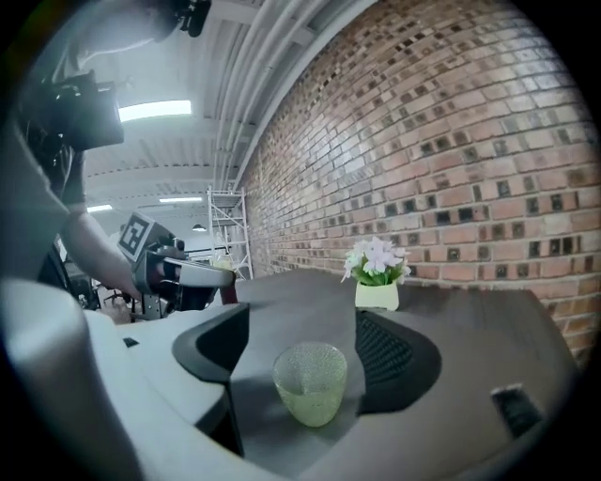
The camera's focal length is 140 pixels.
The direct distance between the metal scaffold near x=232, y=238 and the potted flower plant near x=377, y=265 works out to 375.3 cm.
